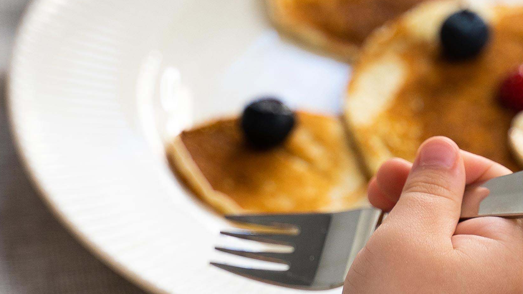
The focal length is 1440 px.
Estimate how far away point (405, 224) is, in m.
0.35
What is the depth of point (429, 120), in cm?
47.7
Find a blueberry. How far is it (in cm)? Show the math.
Pixel: (267, 123)
Edge pixels: (245, 135), (291, 109)
Span in the image = √((291 - 245)² + (135 - 109)²) = 53 px
Real span ≈ 1.7 cm
Distance = focal length × real span / span in the image = 1440 × 1.7 / 53 = 46.2 cm
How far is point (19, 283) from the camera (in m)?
0.42
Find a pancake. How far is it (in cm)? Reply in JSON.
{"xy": [469, 91], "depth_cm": 48.6}
